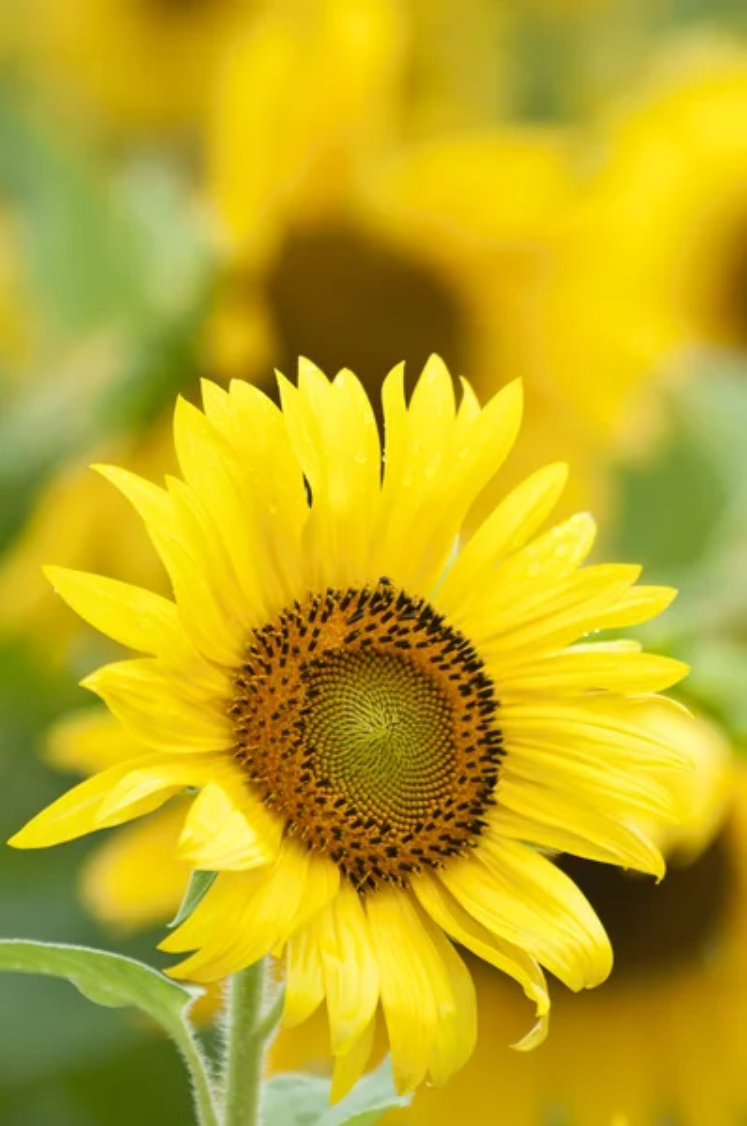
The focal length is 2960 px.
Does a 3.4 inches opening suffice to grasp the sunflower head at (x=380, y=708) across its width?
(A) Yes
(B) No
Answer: (B) No
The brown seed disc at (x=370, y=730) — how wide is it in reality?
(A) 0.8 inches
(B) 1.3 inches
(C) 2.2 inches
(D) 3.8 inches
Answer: (C) 2.2 inches
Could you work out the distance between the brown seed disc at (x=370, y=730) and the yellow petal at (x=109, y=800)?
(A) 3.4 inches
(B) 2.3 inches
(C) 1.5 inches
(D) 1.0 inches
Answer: (A) 3.4 inches
